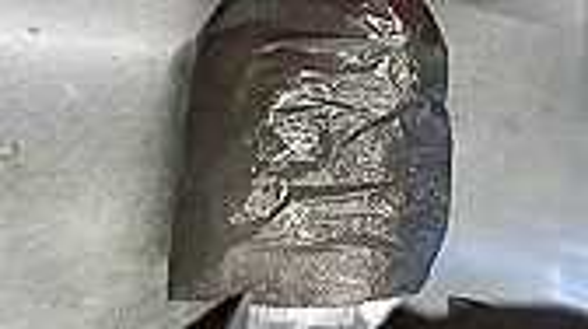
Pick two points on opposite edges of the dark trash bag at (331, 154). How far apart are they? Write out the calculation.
Physical span ≈ 25.7 cm
Endpoints: (187, 154), (449, 154)
Span in the image = 449 - 187 = 262 px
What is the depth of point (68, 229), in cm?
31.5
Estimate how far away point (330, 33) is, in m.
0.269
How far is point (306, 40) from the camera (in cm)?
26.8
